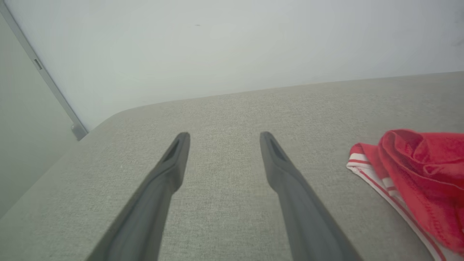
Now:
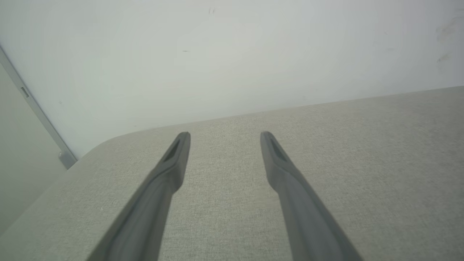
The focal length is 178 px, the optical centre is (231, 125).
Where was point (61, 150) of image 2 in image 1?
[73, 122]
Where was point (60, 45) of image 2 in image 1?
[72, 17]
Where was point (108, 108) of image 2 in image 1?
[119, 82]
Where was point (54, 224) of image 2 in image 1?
[77, 180]
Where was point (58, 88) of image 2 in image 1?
[70, 61]
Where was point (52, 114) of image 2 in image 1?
[64, 87]
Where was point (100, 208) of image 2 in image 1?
[120, 166]
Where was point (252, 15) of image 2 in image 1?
out of view
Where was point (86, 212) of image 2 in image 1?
[107, 169]
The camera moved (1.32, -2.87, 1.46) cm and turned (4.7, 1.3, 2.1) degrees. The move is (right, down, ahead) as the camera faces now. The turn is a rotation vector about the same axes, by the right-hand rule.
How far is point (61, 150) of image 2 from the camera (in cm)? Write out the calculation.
In image 1: (73, 122)
Lens distortion: too large to triangulate
Depth by eye ≈ 71.7 cm
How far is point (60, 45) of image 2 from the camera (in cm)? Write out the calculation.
In image 1: (72, 17)
Lens distortion: too large to triangulate
Depth by eye ≈ 54.1 cm
